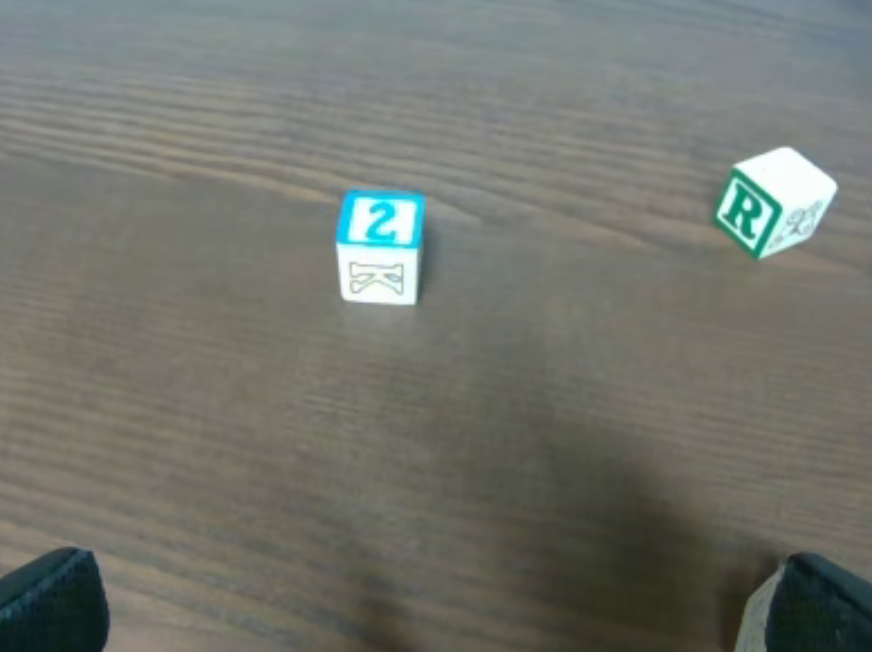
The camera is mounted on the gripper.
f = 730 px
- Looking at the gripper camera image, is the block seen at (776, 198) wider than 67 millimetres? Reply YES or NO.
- NO.
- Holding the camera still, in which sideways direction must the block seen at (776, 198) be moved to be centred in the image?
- Left.
